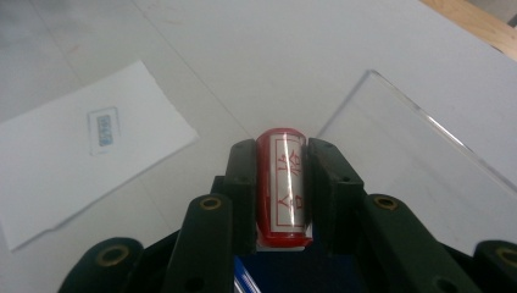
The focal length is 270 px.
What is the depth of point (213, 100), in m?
0.24
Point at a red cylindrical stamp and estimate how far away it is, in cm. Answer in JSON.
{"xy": [282, 222], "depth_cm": 8.6}
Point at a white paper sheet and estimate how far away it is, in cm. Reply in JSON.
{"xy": [79, 144], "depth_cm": 21.1}
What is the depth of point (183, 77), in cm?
25.2
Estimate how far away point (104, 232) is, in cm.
18.0
